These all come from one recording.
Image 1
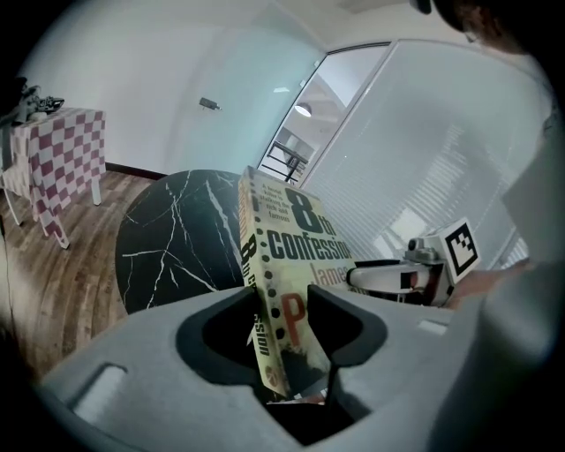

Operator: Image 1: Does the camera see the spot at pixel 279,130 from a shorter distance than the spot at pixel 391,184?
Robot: Nope
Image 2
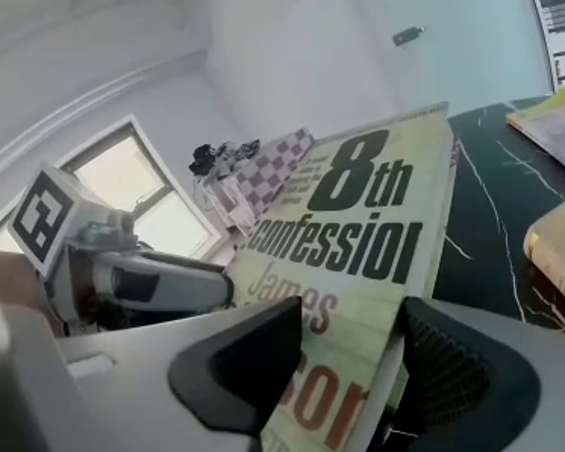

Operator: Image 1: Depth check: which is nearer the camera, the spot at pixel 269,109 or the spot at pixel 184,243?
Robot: The spot at pixel 184,243
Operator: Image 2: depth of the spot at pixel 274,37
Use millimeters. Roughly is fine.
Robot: 1651 mm
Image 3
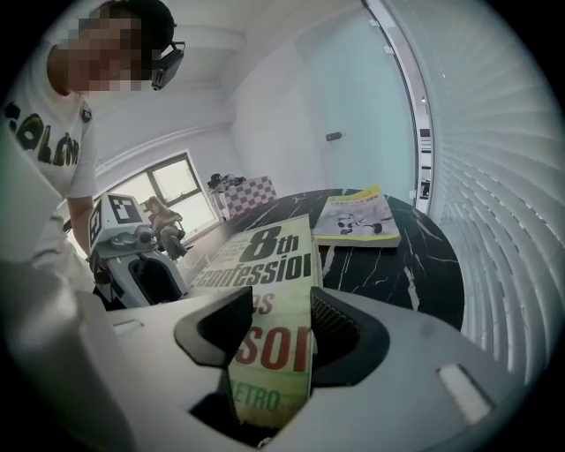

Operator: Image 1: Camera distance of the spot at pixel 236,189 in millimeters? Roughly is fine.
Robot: 492 mm
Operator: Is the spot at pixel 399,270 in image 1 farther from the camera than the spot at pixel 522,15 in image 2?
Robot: Nope
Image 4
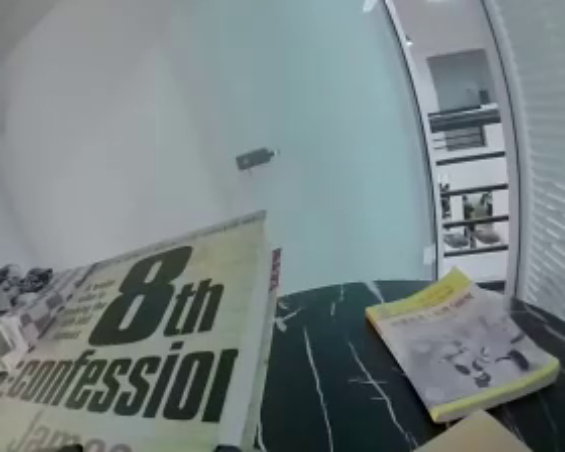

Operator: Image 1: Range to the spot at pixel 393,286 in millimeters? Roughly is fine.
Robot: 116 mm
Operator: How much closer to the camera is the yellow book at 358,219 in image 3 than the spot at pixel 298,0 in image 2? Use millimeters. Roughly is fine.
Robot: 979 mm
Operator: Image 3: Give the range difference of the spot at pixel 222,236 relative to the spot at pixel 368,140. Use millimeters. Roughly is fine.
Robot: -582 mm
